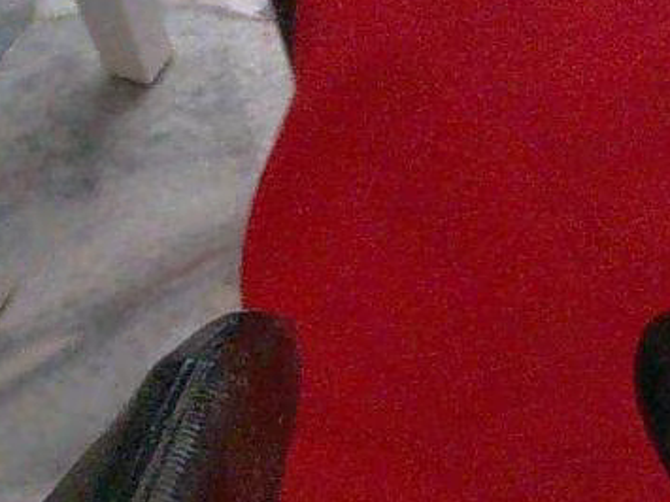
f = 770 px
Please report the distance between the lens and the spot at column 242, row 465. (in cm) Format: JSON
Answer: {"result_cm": 7.6}
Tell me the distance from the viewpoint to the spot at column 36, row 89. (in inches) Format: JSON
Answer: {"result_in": 31.3}
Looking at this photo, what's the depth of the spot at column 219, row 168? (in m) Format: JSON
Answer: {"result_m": 0.726}
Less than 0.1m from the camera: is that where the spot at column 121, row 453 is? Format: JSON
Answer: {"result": true}
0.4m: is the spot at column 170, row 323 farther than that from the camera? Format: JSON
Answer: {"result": true}
